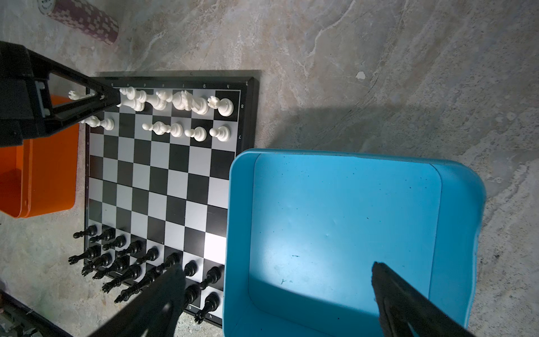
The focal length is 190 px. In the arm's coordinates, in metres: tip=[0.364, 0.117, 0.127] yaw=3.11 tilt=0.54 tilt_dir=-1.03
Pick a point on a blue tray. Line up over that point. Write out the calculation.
Blue tray: pixel (326, 213)
Spot straight below the gripper: (308, 212)
Error right in the image ≈ 0.020 m
Error up in the image ≈ 0.002 m
Image right, in the arm's axes = (cos(yaw), sin(yaw)) = (cos(3.11), sin(3.11)) = (-1.000, 0.032)
Image up, in the arm's axes = (-sin(yaw), cos(yaw)) = (-0.032, -1.000)
Move = error right * image right + error up * image up = 0.020 * (-1.000, 0.032) + 0.002 * (-0.032, -1.000) = (-0.020, -0.001) m
New position = tip + move = (0.364, 0.117) + (-0.020, -0.001) = (0.344, 0.116) m
Length of the move = sqrt((-0.020)^2 + (-0.001)^2) = 0.02002 m
Lined up before the move (within 0.02 m)? 0.02002 >= 0.02, so no
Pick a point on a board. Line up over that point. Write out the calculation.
Board: pixel (158, 179)
Spot straight below the gripper: (308, 212)
Error right in the image ≈ -0.197 m
Error up in the image ≈ 0.031 m
Image right, in the arm's axes = (cos(yaw), sin(yaw)) = (cos(3.11), sin(3.11)) = (-1.000, 0.032)
Image up, in the arm's axes = (-sin(yaw), cos(yaw)) = (-0.032, -1.000)
Move = error right * image right + error up * image up = -0.197 * (-1.000, 0.032) + 0.031 * (-0.032, -1.000) = (0.196, -0.037) m
New position = tip + move = (0.364, 0.117) + (0.196, -0.037) = (0.560, 0.080) m
Length of the move = sqrt(0.196^2 + (-0.037)^2) = 0.199 m
Lined up before the move (within 0.02 m)? 0.199 >= 0.02, so no
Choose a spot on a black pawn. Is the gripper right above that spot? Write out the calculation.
Black pawn: pixel (90, 230)
Spot straight below the gripper: (308, 212)
Error right in the image ≈ -0.331 m
Error up in the image ≈ -0.046 m
Image right, in the arm's axes = (cos(yaw), sin(yaw)) = (cos(3.11), sin(3.11)) = (-1.000, 0.032)
Image up, in the arm's axes = (-sin(yaw), cos(yaw)) = (-0.032, -1.000)
Move = error right * image right + error up * image up = -0.331 * (-1.000, 0.032) + (-0.046) * (-0.032, -1.000) = (0.332, 0.035) m
New position = tip + move = (0.364, 0.117) + (0.332, 0.035) = (0.696, 0.152) m
Length of the move = sqrt(0.332^2 + 0.035^2) = 0.334 m
Lined up (within 0.02 m)? 0.334 >= 0.02, so no
